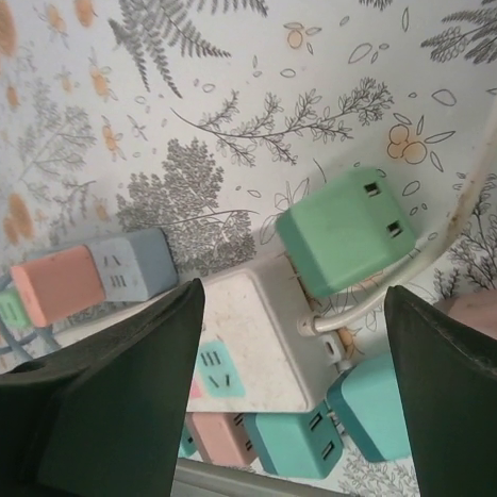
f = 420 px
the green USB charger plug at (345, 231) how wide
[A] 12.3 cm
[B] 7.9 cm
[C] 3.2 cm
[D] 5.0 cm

D

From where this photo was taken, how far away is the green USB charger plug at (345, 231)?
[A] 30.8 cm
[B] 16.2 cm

B

